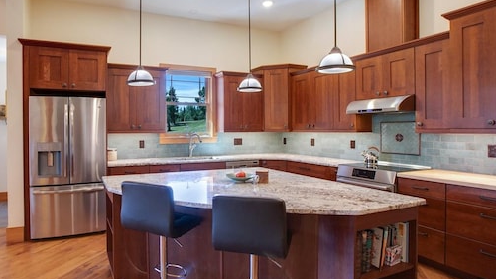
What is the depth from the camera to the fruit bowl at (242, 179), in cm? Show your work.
Edge pixels: (227, 177), (255, 178)
True size parallel to the image plane: about 22.9 cm
Apparent size = sqrt((255 - 227)^2 + (178 - 177)^2) = 28 px
Focal length: about 310 px
Distance from the camera = focal length * true size / apparent size = 310 * 22.9 / 28 = 253.5 cm
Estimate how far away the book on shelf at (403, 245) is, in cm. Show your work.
Edge pixels: (401, 222), (403, 262)
True size parallel to the image plane: about 25.7 cm
Apparent size = sqrt((403 - 401)^2 + (262 - 222)^2) = 40 px
Distance from the camera = focal length * true size / apparent size = 310 * 25.7 / 40 = 199.2 cm
